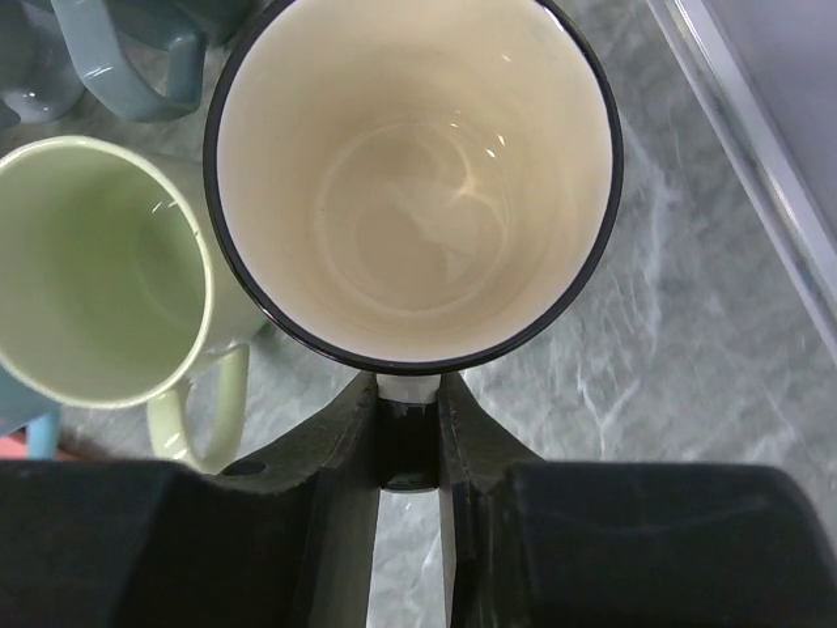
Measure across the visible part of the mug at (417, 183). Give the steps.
True size ~ 8.3 cm
Edges: (217, 183), (610, 183)
Apparent size = 610 - 217 = 393 px
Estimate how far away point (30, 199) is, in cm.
17.2
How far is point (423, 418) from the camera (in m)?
0.099
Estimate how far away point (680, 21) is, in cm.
21.9
